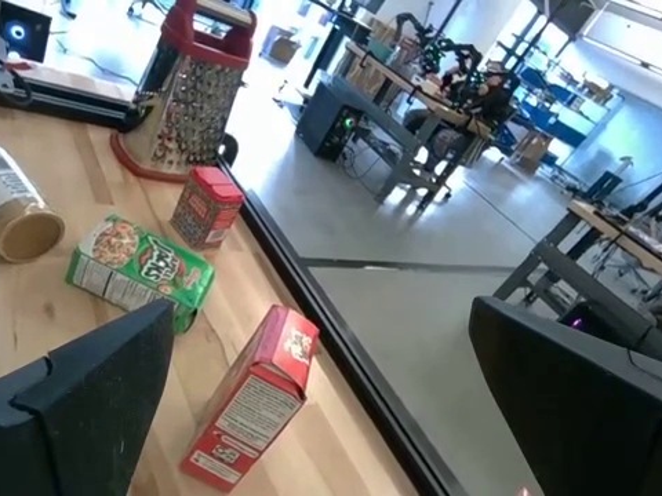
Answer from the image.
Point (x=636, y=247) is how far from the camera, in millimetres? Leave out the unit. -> 2477
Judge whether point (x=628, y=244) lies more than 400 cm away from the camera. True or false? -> false
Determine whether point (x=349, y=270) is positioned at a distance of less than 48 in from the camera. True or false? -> false
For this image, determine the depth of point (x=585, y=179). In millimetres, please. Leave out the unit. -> 4804
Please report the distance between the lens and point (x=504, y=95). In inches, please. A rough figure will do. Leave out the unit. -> 135
